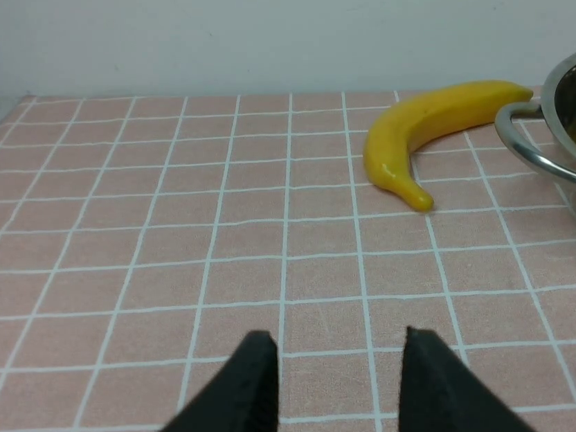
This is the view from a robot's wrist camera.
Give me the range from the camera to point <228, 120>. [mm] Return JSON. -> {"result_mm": 536}
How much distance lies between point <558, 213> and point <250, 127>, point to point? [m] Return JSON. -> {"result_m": 0.251}
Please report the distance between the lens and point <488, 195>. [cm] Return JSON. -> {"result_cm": 42.5}
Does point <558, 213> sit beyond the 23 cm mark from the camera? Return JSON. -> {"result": true}
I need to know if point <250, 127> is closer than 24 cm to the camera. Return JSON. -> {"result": false}
